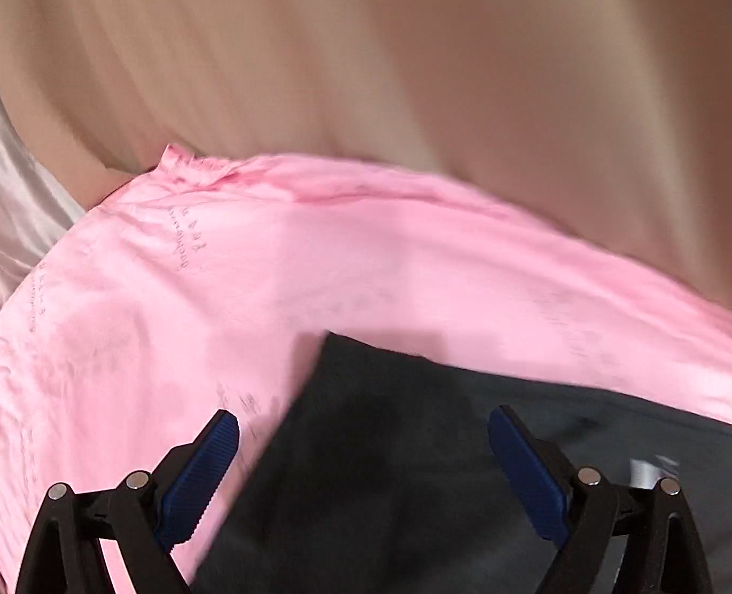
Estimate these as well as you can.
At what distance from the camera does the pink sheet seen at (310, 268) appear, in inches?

approximately 9.8 inches

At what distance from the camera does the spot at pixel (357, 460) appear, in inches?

approximately 5.9 inches

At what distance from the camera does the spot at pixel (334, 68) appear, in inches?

approximately 7.8 inches

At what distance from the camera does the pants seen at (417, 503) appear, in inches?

approximately 5.2 inches

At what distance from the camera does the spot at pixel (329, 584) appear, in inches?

approximately 4.2 inches

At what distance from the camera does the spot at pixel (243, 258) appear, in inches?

approximately 10.4 inches

